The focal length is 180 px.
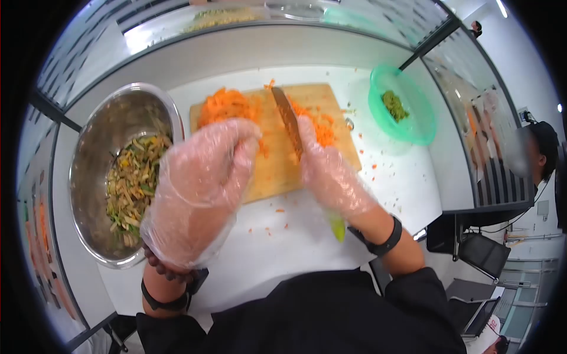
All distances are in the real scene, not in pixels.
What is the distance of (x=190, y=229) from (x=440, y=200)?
635 mm

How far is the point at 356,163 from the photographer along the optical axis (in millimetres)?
357

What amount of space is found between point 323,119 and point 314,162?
0.521ft

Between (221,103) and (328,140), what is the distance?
8.32 inches

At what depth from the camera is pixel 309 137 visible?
260 millimetres

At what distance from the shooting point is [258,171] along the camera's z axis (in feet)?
1.029

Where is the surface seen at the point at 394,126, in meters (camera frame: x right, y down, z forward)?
(0.271, -0.162, 0.412)

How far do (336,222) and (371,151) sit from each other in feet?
0.730

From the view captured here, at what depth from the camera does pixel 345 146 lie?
14.00 inches

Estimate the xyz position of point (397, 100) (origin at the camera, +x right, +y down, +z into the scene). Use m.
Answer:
(0.292, -0.245, 0.410)

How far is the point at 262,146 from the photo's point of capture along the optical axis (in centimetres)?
31.8

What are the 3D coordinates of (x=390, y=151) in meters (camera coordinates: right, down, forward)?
(0.242, -0.089, 0.404)

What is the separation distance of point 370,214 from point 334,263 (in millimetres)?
156

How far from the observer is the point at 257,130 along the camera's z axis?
171 mm

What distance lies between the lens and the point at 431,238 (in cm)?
82.2

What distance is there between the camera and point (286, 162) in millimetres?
324

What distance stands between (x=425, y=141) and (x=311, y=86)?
38.2 centimetres

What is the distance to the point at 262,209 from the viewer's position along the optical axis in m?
0.322
